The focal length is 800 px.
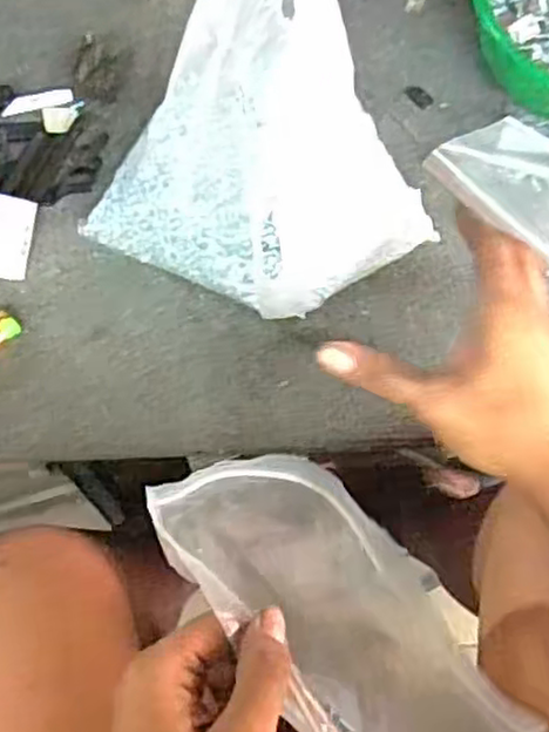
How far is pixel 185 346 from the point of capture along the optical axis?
594 mm

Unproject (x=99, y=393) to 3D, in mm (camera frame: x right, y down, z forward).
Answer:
(-129, 20, 590)

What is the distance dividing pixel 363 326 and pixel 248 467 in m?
0.210

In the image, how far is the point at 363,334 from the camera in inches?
23.50

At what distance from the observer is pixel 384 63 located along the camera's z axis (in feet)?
2.316

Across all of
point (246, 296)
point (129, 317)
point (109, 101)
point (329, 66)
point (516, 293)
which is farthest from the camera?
point (109, 101)

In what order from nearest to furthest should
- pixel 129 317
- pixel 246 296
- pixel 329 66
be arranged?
pixel 329 66, pixel 246 296, pixel 129 317

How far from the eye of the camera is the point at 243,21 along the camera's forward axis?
0.479 m

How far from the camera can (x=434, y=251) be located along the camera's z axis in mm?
628

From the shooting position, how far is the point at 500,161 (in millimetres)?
652

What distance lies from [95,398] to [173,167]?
177 mm

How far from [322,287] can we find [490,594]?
0.734ft

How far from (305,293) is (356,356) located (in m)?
0.099

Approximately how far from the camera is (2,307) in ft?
1.976

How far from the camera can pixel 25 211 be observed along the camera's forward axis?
0.603m

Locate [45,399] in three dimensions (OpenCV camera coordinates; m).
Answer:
(-0.167, 0.024, 0.586)

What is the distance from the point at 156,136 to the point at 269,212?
109 mm

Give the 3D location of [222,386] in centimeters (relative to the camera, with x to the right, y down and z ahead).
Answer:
(-3.8, 1.5, 58.4)

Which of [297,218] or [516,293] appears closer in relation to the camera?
[516,293]

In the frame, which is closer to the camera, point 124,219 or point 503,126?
point 124,219

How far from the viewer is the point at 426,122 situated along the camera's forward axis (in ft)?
2.235

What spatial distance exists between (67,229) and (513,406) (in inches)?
15.06

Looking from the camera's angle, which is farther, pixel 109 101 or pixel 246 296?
pixel 109 101
